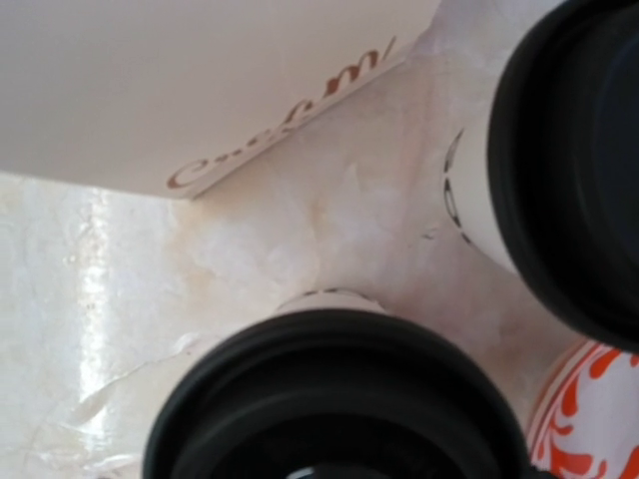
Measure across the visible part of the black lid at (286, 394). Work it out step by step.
True size ≈ 6.8 cm
Endpoints: (172, 394), (498, 394)
Apparent size = 498 − 172 = 326 px
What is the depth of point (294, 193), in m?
0.211
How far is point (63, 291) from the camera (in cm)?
21.6
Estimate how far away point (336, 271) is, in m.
0.213
